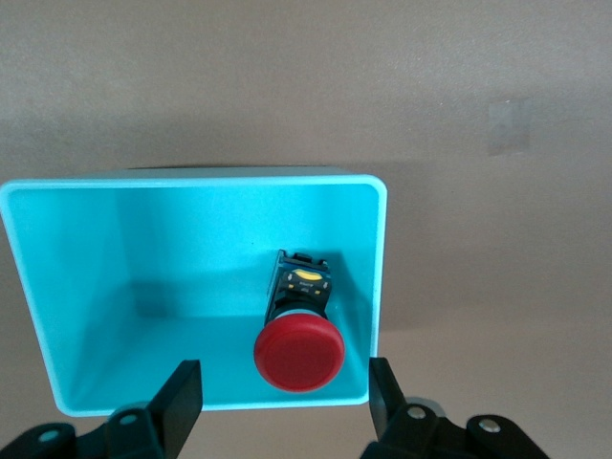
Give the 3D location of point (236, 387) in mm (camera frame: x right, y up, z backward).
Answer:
(-35, -74, -178)

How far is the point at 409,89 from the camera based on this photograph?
0.638ft

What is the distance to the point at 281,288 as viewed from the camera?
0.179 meters

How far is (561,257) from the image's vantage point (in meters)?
0.232

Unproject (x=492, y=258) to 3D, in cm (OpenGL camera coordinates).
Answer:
(11.5, -1.6, -23.0)

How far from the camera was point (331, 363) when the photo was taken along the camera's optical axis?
0.504ft

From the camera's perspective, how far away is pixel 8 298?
0.218 metres

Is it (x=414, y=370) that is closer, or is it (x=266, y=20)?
(x=266, y=20)

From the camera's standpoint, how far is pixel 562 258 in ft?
0.762

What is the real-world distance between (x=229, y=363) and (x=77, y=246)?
0.093 metres

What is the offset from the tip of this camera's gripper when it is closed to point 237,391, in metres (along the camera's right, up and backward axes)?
(-0.024, -0.013, -0.012)

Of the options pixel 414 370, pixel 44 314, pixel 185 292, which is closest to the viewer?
pixel 44 314

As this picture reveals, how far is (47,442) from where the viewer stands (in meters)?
0.098

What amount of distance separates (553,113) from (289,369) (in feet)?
0.640

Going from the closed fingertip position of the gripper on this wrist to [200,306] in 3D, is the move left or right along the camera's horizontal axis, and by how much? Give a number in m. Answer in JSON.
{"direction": "left", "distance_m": 0.056}

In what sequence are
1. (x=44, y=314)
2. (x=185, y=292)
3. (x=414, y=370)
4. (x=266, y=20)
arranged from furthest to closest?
1. (x=414, y=370)
2. (x=185, y=292)
3. (x=266, y=20)
4. (x=44, y=314)

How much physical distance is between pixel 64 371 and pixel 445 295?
0.209m

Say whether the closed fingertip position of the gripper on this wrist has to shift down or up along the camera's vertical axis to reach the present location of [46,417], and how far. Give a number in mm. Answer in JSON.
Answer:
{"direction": "down", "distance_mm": 61}

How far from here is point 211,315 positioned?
22.9 centimetres

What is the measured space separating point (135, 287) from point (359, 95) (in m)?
0.169

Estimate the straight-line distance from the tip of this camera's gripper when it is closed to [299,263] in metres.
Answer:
0.061

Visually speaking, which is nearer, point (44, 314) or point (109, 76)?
point (44, 314)

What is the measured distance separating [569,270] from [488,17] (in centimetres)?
16.1

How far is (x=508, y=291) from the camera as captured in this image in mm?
238

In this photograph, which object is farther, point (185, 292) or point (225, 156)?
point (185, 292)

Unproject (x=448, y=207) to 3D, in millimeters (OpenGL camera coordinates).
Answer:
(82, 16, -217)
